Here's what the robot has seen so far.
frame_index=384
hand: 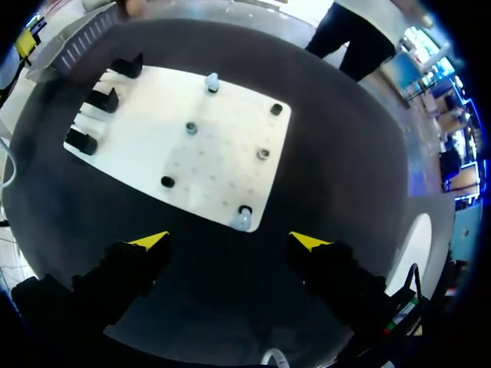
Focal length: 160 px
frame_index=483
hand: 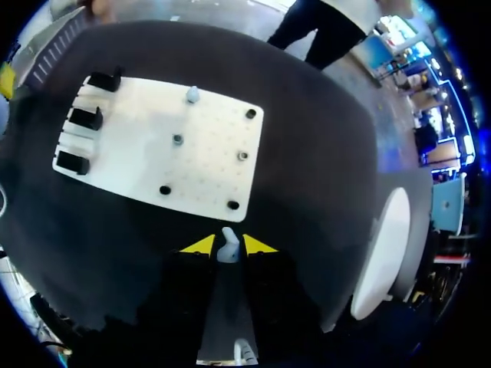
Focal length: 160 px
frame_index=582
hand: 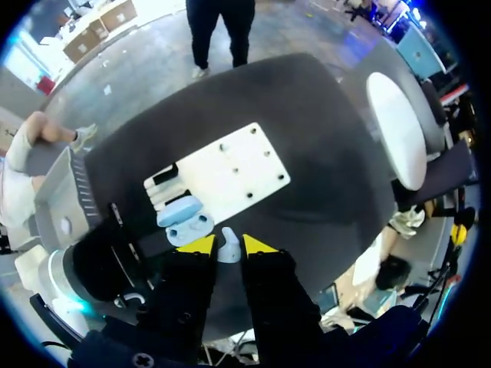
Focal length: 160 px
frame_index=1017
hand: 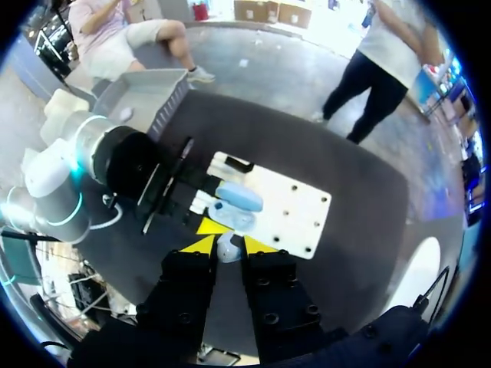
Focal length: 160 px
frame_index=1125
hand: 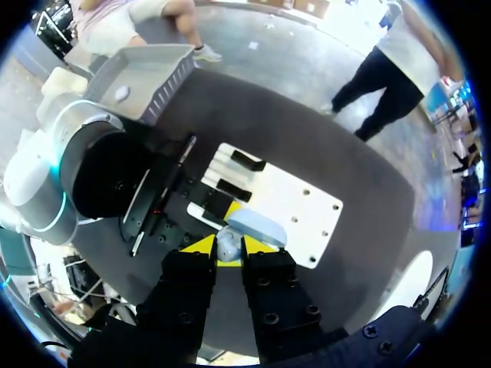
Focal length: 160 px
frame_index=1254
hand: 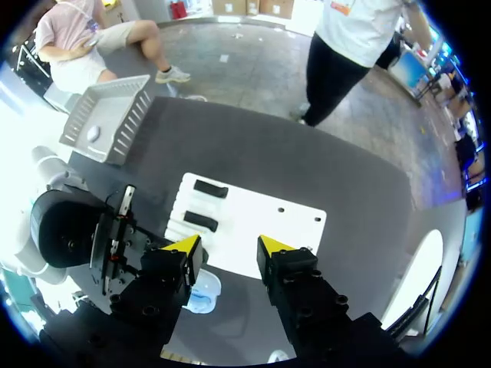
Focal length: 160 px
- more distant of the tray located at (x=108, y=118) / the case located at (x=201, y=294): tray
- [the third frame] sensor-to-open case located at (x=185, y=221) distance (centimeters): 15
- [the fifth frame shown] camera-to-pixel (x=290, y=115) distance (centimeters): 34
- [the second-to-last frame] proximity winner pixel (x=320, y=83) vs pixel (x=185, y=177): pixel (x=185, y=177)
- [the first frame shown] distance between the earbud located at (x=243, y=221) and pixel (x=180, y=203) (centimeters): 6
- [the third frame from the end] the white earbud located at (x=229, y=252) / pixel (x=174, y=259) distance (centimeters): 4
